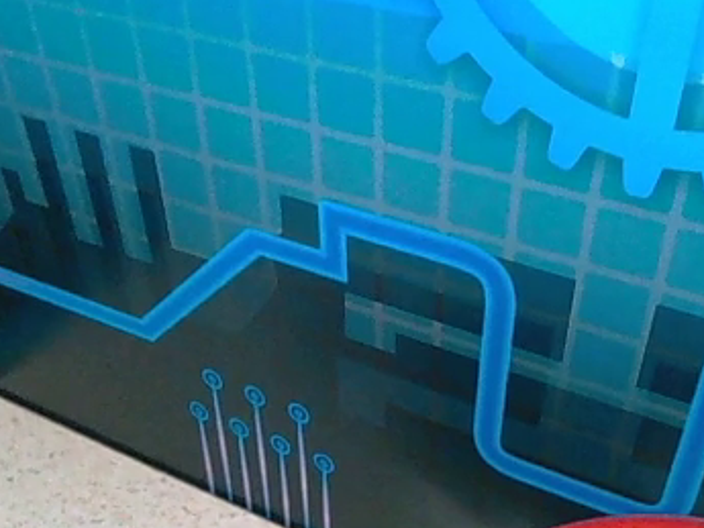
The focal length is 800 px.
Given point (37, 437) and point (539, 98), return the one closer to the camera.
point (539, 98)
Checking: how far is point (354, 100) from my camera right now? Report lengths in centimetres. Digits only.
40.4
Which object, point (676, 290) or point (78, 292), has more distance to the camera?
point (78, 292)
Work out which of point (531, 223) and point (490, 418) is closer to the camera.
point (531, 223)
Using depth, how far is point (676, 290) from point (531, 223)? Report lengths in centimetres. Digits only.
7.5
